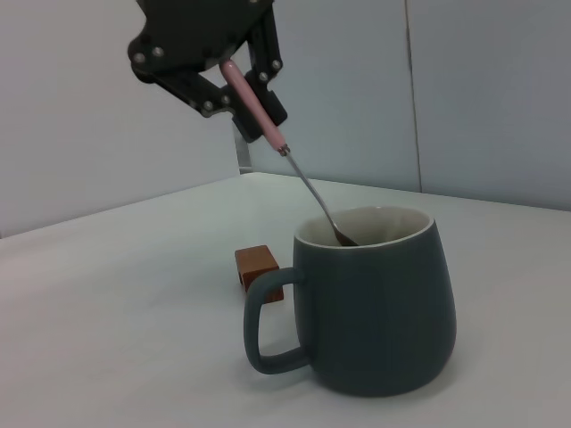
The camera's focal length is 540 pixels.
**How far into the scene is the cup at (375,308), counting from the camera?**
Around 27.5 centimeters.

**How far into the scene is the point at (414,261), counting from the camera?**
Around 27.3 centimeters.

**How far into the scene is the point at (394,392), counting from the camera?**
Around 29.1 centimeters.

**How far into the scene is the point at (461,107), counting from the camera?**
Around 61.2 centimeters.

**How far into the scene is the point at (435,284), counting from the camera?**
Around 28.3 centimeters.

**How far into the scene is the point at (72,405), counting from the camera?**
Around 33.0 centimeters.

